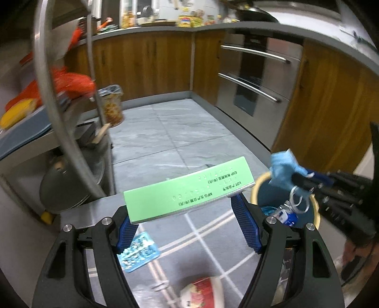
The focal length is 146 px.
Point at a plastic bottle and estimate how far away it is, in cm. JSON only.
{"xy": [285, 213], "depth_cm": 41.8}
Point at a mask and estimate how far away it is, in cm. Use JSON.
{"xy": [283, 169], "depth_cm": 15.8}
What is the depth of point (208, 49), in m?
0.956
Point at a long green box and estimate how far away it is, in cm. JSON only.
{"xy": [188, 190], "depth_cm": 7.5}
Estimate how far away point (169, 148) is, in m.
0.898
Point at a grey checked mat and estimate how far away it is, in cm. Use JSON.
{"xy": [208, 239], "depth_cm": 29.9}
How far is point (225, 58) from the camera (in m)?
0.826
